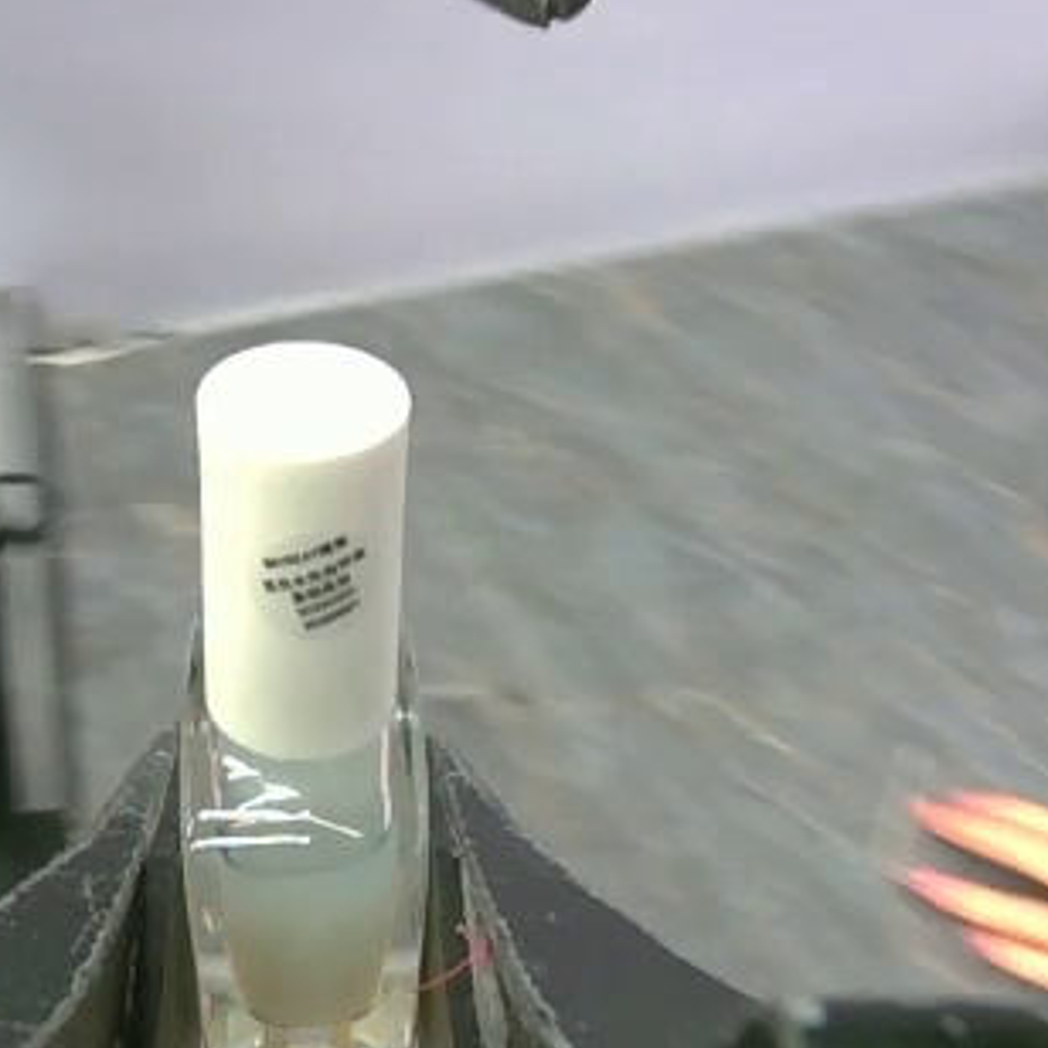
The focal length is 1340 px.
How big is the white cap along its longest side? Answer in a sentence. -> My estimate is 33 millimetres.
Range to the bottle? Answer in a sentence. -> I'd say 107 millimetres.
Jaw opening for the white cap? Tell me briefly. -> Looks like 15 millimetres.
